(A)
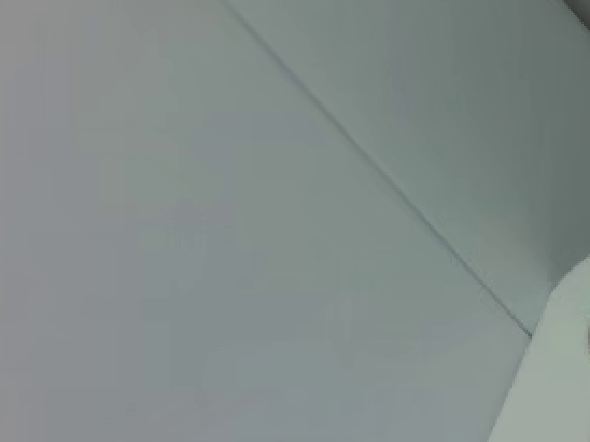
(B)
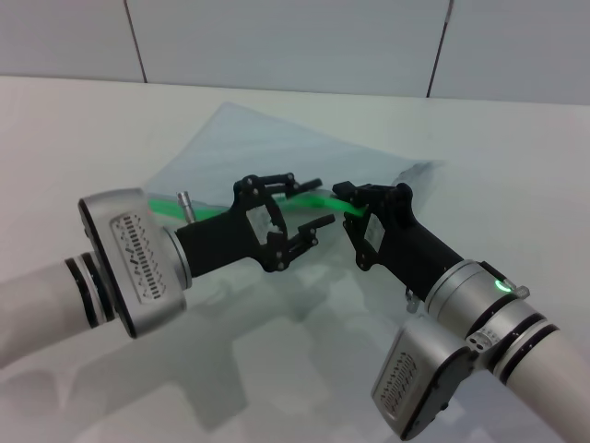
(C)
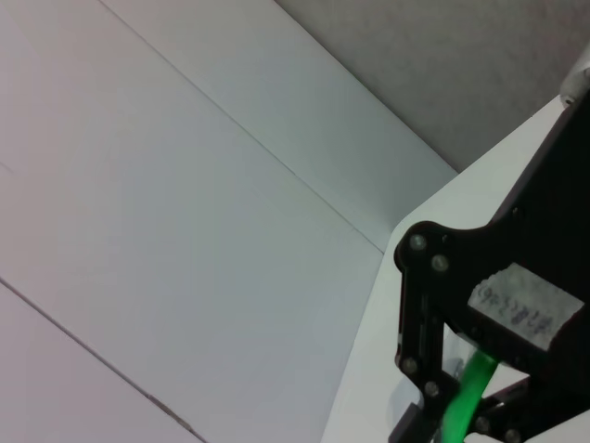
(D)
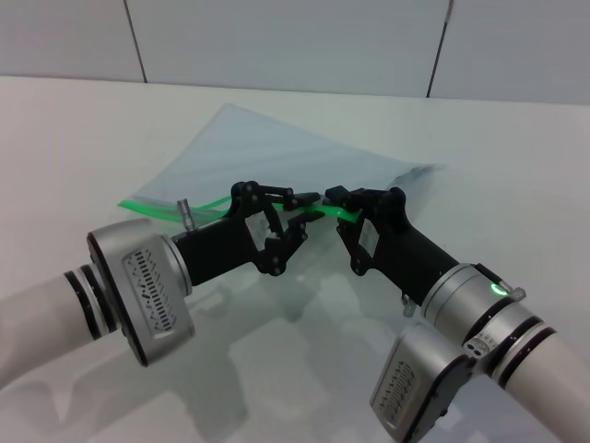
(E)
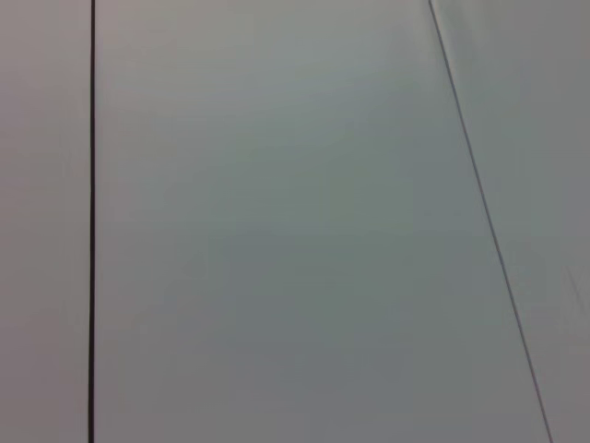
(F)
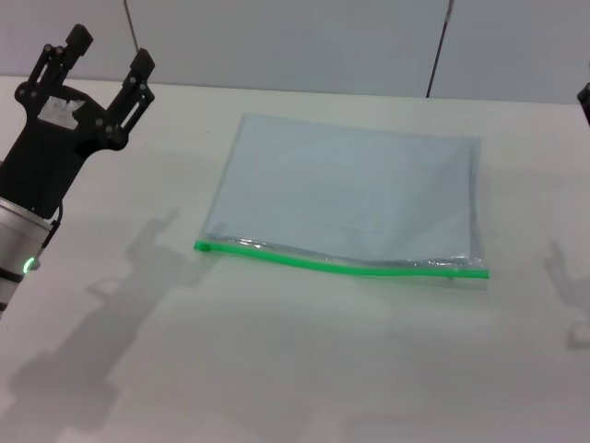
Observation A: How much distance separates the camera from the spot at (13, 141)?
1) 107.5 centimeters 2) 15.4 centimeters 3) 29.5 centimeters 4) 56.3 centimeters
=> 4
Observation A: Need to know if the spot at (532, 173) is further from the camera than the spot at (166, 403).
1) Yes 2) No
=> 1
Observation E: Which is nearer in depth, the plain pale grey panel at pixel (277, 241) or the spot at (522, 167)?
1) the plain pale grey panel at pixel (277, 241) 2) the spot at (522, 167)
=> 1
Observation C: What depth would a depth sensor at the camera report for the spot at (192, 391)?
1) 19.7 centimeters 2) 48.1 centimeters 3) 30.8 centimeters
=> 2
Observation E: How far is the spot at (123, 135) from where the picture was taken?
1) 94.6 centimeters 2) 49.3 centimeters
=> 2
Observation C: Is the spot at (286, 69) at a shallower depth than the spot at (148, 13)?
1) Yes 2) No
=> 2
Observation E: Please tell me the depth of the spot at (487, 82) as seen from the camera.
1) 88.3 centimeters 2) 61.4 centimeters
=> 2
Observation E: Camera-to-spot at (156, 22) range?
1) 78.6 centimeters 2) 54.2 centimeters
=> 2
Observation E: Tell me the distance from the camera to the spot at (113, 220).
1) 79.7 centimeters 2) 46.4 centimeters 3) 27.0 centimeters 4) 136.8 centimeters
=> 2
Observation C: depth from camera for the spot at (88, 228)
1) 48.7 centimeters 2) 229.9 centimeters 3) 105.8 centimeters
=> 1
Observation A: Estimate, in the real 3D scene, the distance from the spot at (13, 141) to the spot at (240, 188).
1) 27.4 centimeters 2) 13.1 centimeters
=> 2
